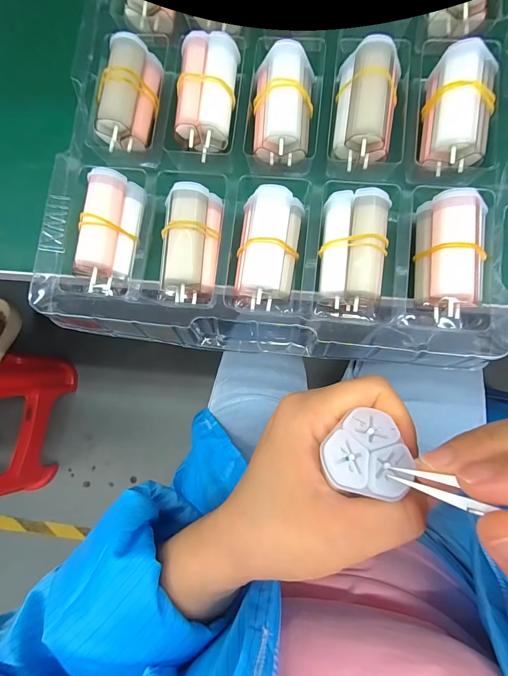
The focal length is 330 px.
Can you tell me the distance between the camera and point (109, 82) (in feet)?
0.68

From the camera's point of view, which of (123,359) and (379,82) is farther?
(123,359)

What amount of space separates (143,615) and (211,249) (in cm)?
20.1

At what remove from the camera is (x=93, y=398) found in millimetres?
934

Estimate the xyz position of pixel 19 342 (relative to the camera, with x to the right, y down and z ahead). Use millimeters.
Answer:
(-610, 13, 845)

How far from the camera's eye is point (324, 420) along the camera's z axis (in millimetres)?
146

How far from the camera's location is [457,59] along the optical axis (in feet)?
0.63

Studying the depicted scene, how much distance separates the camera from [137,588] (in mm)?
165

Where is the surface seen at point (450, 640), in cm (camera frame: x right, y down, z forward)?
(10.1, 15.6, 16.7)

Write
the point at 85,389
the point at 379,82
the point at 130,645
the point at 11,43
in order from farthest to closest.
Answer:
the point at 85,389 > the point at 11,43 > the point at 379,82 > the point at 130,645

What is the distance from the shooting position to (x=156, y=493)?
0.25m

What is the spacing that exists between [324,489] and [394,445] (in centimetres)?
3.5

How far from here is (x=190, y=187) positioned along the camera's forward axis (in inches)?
7.81

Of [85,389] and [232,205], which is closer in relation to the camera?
[232,205]

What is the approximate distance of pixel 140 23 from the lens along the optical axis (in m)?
0.24

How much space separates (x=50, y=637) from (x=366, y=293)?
0.26m

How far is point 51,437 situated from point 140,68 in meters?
0.97

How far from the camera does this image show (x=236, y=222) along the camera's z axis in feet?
0.69

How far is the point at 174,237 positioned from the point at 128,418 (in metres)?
0.85

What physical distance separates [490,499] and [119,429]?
0.97m

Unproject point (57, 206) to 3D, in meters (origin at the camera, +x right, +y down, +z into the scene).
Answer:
(-0.128, -0.085, 0.211)

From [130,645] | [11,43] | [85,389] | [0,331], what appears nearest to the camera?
[130,645]
